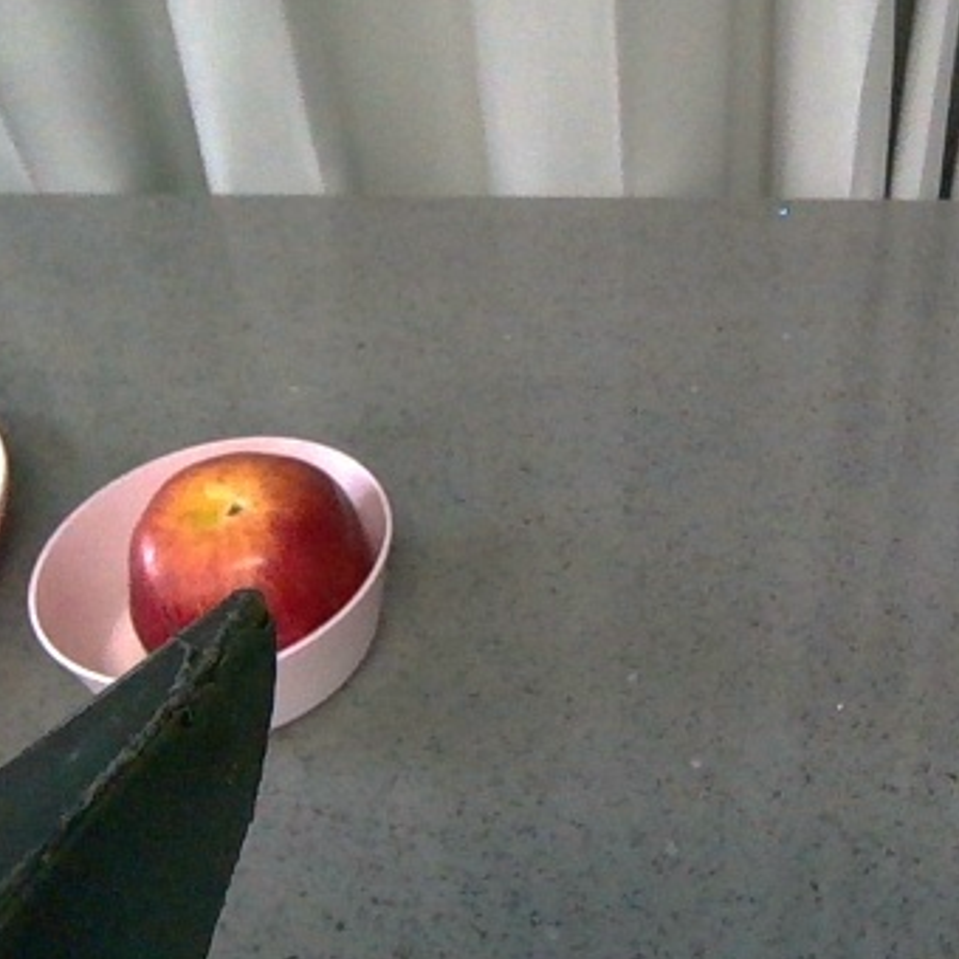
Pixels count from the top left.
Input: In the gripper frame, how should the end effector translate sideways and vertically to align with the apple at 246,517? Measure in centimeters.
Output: 13.7 left, 15.2 down
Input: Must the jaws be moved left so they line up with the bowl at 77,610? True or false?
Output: true
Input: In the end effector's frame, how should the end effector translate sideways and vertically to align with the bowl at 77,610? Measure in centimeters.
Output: 20.6 left, 19.6 down
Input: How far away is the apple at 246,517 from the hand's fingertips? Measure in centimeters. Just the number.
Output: 29.4
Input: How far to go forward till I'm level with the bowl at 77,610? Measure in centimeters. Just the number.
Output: 21.6
